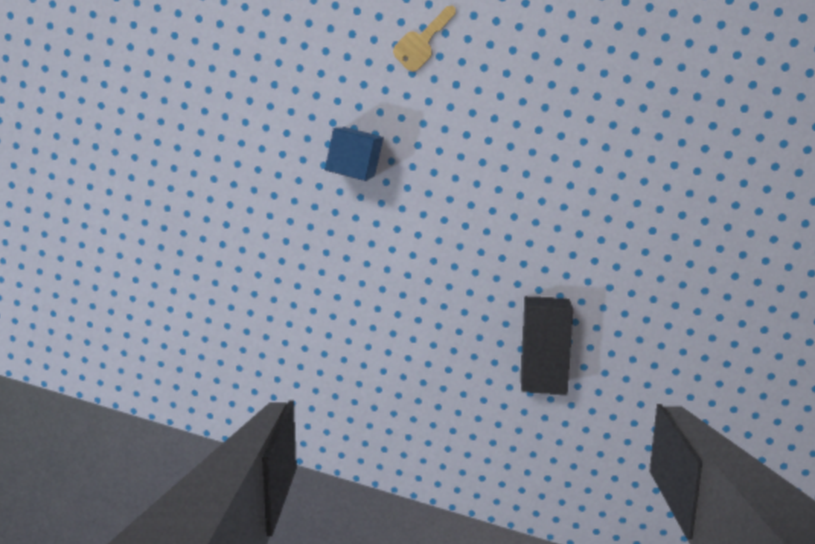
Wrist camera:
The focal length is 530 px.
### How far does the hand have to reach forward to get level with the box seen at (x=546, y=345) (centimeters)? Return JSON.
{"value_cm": 23.4}

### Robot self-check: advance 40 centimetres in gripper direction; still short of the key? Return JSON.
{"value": false}

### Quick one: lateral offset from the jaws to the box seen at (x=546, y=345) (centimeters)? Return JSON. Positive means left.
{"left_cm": -6.7}

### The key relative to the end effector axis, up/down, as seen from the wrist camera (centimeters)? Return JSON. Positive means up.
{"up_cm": 10.3}

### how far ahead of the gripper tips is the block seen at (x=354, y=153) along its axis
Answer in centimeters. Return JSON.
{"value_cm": 24.7}

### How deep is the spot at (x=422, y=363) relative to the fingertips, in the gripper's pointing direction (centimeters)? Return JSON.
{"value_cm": 26.4}

